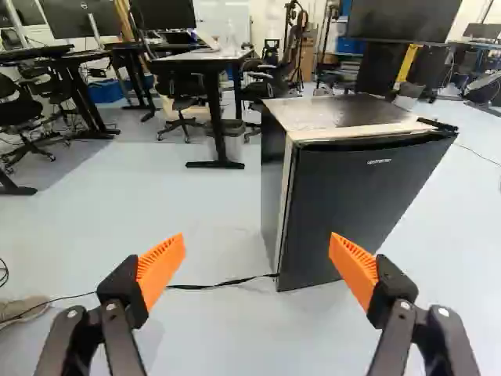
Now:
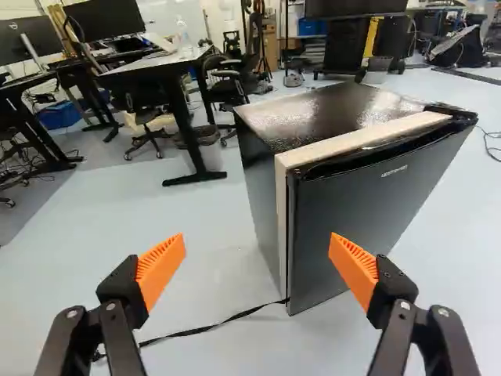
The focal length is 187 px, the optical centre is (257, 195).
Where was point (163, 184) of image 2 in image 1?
[187, 165]
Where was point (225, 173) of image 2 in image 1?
[243, 165]
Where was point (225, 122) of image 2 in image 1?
[252, 121]
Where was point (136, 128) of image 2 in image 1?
[171, 113]
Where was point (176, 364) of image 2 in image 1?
[172, 310]
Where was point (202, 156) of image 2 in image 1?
[225, 145]
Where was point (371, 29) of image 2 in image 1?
[408, 55]
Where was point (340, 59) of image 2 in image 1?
[372, 80]
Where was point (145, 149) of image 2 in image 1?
[175, 132]
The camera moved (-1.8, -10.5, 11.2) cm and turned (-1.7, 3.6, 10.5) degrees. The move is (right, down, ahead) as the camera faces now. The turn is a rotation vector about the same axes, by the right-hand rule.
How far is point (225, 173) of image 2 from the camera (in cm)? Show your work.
Match in image 1: (243, 165)
Lens distortion: small
Corrected for the turn = (243, 165) rotated by (1.7, -3.6, -10.5) degrees = (225, 163)
Shift in y = 163 - 173 = -10 px
Pixels from centre = 163 - 195 = -32 px
Depth = (focal length * move down - pixels from centre * move ahead) / shift = (187 * (-10.5) - (-32) * 11.2) / (-10) = (-1963.5 - (-358.4)) / (-10) = -1605.1 / (-10) = 160.5 cm
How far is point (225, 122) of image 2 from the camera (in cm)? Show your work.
Match in image 1: (252, 121)
Lens distortion: small
Corrected for the turn = (252, 121) rotated by (1.7, -3.6, -10.5) degrees = (226, 117)
Shift in y = 117 - 122 = -5 px, too small to triangulate
Depth by eye ≈ 252.9 cm
